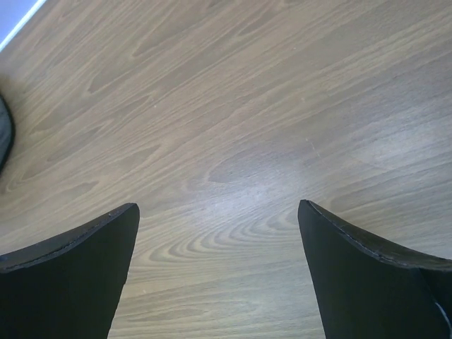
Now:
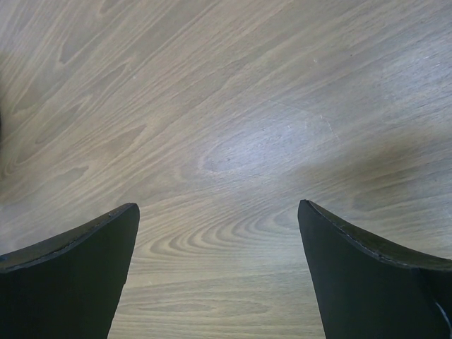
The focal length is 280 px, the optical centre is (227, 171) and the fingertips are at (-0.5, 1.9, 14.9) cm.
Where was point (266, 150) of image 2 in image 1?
[262, 164]
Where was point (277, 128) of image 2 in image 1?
[272, 147]
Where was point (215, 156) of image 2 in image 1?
[219, 170]
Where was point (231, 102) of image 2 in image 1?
[236, 127]
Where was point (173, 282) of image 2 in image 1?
[168, 289]
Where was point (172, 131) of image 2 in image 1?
[184, 150]
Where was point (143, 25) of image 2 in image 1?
[169, 67]
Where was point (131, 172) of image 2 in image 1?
[140, 185]
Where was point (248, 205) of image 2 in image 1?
[245, 211]
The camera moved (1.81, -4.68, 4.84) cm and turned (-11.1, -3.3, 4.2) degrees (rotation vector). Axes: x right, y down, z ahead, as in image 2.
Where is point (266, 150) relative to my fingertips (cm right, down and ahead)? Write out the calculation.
In image 1: (262, 164)
Lens distortion: small
Corrected for the turn = (262, 164) rotated by (11.1, 3.3, -4.2) degrees = (277, 105)
Disparity in y = 105 − 150 = -45 px
Pixels from centre = 105 − 171 = -66 px
Depth = (focal length × move down − pixels from centre × move ahead) ÷ disparity = (280 × (-4.68) − (-66) × 4.84) ÷ (-45) = (-1310.4 − (-319.44)) ÷ (-45) = -990.96 ÷ (-45) = 22.0 cm
Right of the camera = (x − centre x) × depth ÷ focal length = (266 − 227) × 22.0 ÷ 280 = 3.1 cm
Down from the camera = (y − centre y) × depth ÷ focal length = (150 − 171) × 22.0 ÷ 280 = -1.6 cm
From the fingertips = (right, down, depth) − fingertips = (3.1, -1.6, 22.0) − (-0.5, 1.9, 14.9) = (3.6, -3.5, 7.1) cm
Would closing now pinch that exact spot? no
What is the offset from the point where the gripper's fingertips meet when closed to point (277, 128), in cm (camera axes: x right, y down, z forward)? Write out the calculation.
In image 1: (272, 147)
Lens distortion: small
Corrected for the turn = (272, 147) rotated by (11.1, 3.3, -4.2) degrees = (287, 86)
Disparity in y = 86 − 128 = -42 px
Pixels from centre = 86 − 171 = -85 px
Depth = (focal length × move down − pixels from centre × move ahead) ÷ disparity = (280 × (-4.68) − (-85) × 4.84) ÷ (-42) = (-1310.4 − (-411.4)) ÷ (-42) = -899 ÷ (-42) = 21.4 cm
Right of the camera = (x − centre x) × depth ÷ focal length = (277 − 227) × 21.4 ÷ 280 = 3.8 cm
Down from the camera = (y − centre y) × depth ÷ focal length = (128 − 171) × 21.4 ÷ 280 = -3.3 cm
From the fingertips = (right, down, depth) − fingertips = (3.8, -3.3, 21.4) − (-0.5, 1.9, 14.9) = (4.3, -5.2, 6.5) cm
Would closing now pinch that exact spot? no
